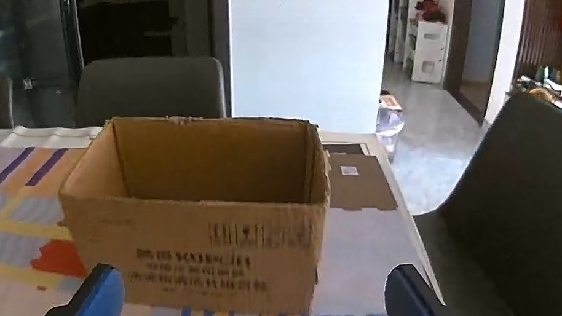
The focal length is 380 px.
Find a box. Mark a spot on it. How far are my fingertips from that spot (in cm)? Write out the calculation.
Where the fingertips would meet: pixel (257, 265), depth ≈ 12.9 cm
Box: pixel (206, 213), depth ≈ 29.0 cm
Forward = object depth - fingertip depth = 29.0 - 12.9 = 16.1 cm
Right of the fingertips ≈ -3.9 cm
Down from the fingertips ≈ 0.4 cm
Straight-line distance = sqrt(forward^2 + right^2 + down^2) = sqrt(16.1^2 + (-3.9)^2 + 0.4^2) = 16.6 cm
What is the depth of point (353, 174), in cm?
60.3
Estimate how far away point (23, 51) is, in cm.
163.0
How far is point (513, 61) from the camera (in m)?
2.00
